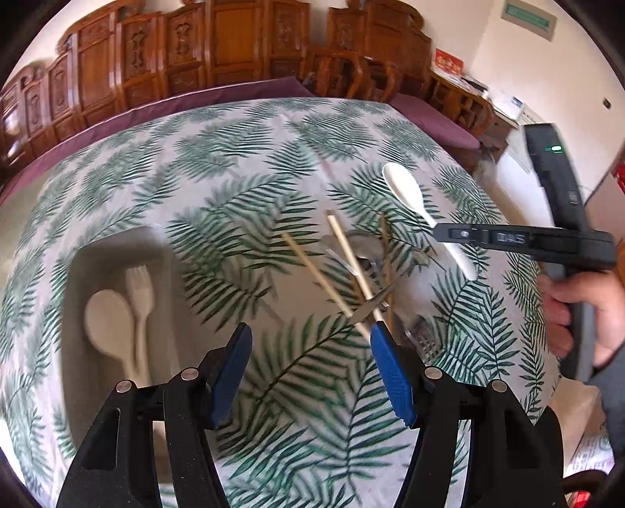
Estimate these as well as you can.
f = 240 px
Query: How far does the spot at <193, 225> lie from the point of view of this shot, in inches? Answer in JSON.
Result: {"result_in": 9.8}
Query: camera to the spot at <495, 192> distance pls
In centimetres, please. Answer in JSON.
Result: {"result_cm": 133.8}
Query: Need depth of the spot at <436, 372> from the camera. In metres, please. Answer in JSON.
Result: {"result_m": 0.078}
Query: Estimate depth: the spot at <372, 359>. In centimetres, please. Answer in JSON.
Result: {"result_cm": 20.0}
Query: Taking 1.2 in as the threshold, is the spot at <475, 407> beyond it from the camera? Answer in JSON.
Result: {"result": true}
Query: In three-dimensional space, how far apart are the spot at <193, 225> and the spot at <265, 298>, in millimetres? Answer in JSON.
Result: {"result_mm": 125}
